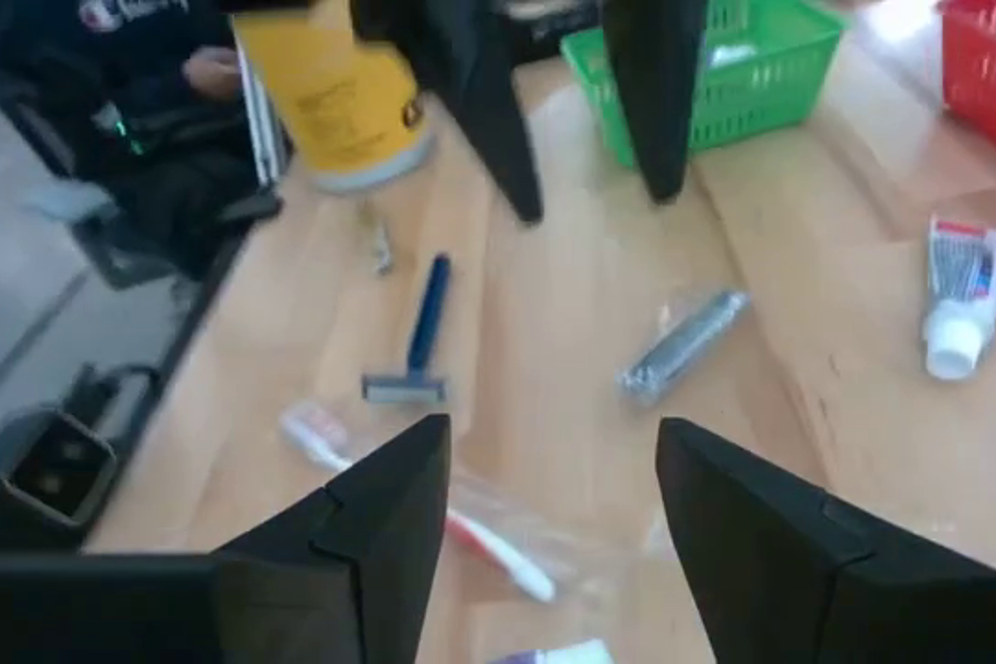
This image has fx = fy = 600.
fingertip-to-tube seen at (971, 251) lateral offset	18.7 centimeters to the right.
fingers to the tube seen at (971, 251) forward along the approach axis	15.6 centimeters.
